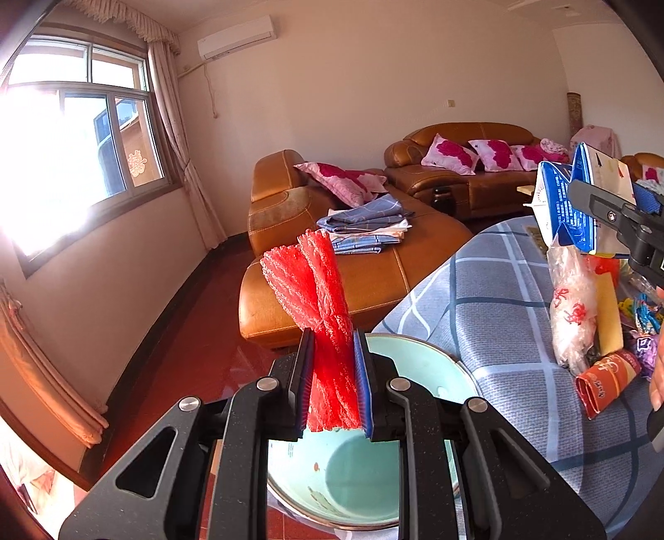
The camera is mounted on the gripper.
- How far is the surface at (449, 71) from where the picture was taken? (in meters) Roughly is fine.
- ~1.97 m.
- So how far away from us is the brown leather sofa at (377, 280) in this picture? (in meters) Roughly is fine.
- ~0.85 m.
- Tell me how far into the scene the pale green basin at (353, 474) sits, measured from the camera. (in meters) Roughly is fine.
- ~0.31 m.
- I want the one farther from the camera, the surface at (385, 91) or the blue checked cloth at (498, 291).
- The surface at (385, 91).
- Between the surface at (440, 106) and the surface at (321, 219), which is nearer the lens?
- The surface at (321, 219).
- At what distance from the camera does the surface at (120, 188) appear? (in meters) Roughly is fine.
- ~1.29 m.
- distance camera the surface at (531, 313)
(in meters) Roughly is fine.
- ~0.23 m.
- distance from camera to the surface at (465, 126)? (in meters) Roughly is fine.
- ~2.08 m.
